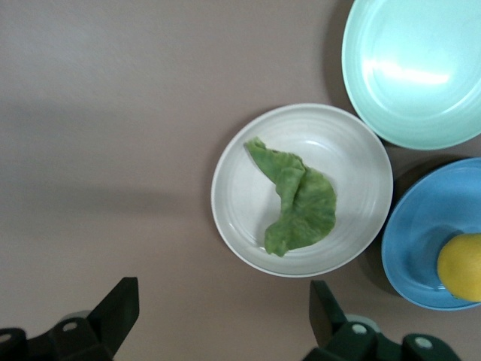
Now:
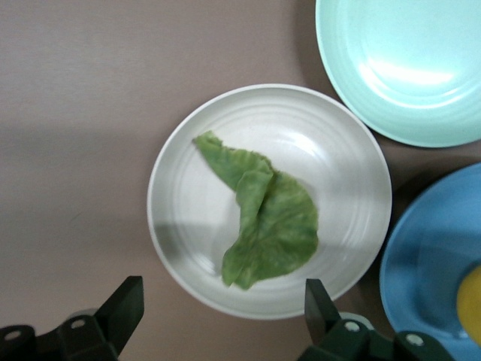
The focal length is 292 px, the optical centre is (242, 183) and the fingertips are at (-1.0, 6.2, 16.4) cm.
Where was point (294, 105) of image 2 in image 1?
[321, 118]
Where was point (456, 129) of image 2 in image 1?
[443, 135]
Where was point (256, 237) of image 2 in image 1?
[291, 217]
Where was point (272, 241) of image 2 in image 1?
[301, 220]
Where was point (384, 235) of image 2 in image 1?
[386, 214]
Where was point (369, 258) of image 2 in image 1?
[374, 232]
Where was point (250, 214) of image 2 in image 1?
[288, 200]
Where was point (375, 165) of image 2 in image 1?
[381, 162]
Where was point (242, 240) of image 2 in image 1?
[282, 220]
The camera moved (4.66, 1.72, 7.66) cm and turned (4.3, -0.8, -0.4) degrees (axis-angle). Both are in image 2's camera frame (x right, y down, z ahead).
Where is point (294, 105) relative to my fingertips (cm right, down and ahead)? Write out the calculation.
Same point in image 1: (321, 118)
Lens distortion: small
With the camera's turn undone = (321, 118) rotated by (-4.3, 0.8, 0.4) degrees = (325, 141)
Disparity in y = 141 - 105 = 36 px
Pixels from centre = 141 - 183 = -42 px
Depth = (focal length * move down - pixels from centre * move ahead) / disparity = (292 * 1.72 - (-42) * 7.66) / 36 = (502.24 - (-321.72)) / 36 = 823.96 / 36 = 22.9 cm
Right of the camera = (x - centre x) * depth / focal length = (294 - 242) * 22.9 / 292 = 4.1 cm
Down from the camera = (y - centre y) * depth / focal length = (105 - 183) * 22.9 / 292 = -6.1 cm
Offset = (right, down, depth) - fingertips = (4.1, -6.1, 22.9) - (-1.0, 6.2, 16.4) = (5.1, -12.3, 6.5) cm
Between the fingers? no
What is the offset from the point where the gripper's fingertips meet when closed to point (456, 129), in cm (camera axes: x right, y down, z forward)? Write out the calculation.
Same point in image 1: (443, 135)
Lens distortion: small
With the camera's turn undone = (443, 135) rotated by (-4.3, 0.8, 0.4) degrees = (447, 158)
Disparity in y = 158 - 129 = 29 px
Pixels from centre = 158 - 183 = -25 px
Depth = (focal length * move down - pixels from centre * move ahead) / disparity = (292 * 1.72 - (-25) * 7.66) / 29 = (502.24 - (-191.5)) / 29 = 693.74 / 29 = 23.9 cm
Right of the camera ≈ 17.7 cm
Down from the camera ≈ -4.5 cm
Offset = (right, down, depth) - fingertips = (17.7, -4.5, 23.9) - (-1.0, 6.2, 16.4) = (18.7, -10.7, 7.5) cm
Between the fingers? no
